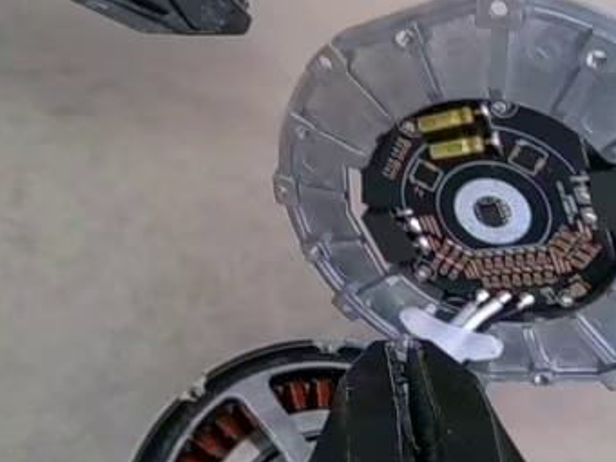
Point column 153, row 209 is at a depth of 20.6 centimetres.
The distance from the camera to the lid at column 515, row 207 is 12.1 centimetres.
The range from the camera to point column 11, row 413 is 16.0 centimetres.
